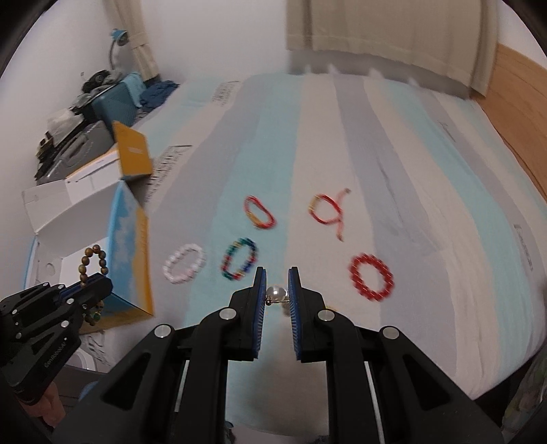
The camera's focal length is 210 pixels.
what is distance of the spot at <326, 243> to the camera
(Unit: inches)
Its depth is about 13.3 in.
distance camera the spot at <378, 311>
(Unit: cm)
Depth: 26.3 cm.
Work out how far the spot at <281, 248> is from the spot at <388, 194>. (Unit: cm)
Just about 25.5 cm.
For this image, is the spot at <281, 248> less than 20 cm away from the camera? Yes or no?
No.
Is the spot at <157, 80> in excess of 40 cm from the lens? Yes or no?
Yes.
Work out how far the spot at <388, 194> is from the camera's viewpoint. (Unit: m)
The camera is 0.398 m from the spot at <388, 194>.
